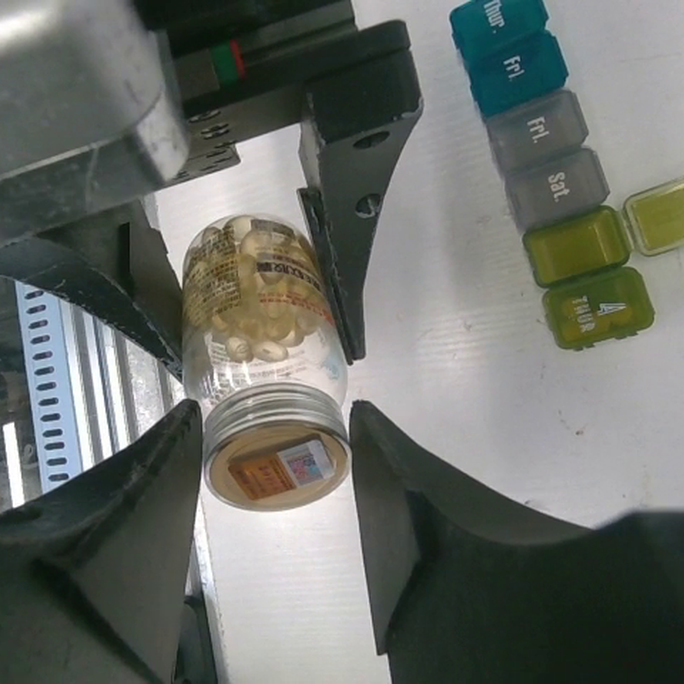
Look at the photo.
[request] Give the depth of the containers at (555, 171) relative to the camera. Report lengths in cm.
[reply] 25.0 cm
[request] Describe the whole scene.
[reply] Dark gripper jaws surround a clear container of pale yellow capsules above a white surface. Teal, grey and green compartments labelled with days sit at the upper right, and one green lid is open. Metal parts and a light blue slotted strip are visible at the left.
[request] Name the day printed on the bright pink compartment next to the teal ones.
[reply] The compartments next to the teal ones are grey rather than bright pink, and they read Fri. and Sat.
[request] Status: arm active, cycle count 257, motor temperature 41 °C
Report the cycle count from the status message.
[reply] The cycle count is 257.
[request] Set the gripper width for the containers at (555, 171): how wide is it? Report lengths in cm.
[reply] 2.8 cm
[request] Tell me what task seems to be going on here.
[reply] Two grippers appear to be handling a clear container of capsules, perhaps to open or close it.
